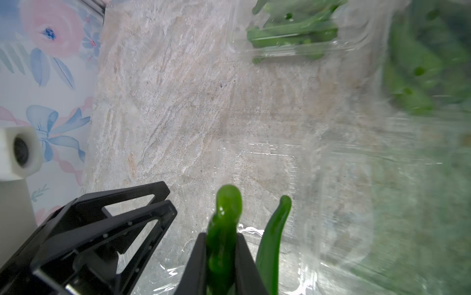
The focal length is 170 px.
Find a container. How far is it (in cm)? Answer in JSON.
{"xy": [296, 27], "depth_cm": 22.1}
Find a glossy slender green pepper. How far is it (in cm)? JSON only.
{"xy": [221, 237], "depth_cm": 7.6}
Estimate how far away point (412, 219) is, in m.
0.194
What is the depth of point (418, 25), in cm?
18.2
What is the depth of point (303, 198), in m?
0.241
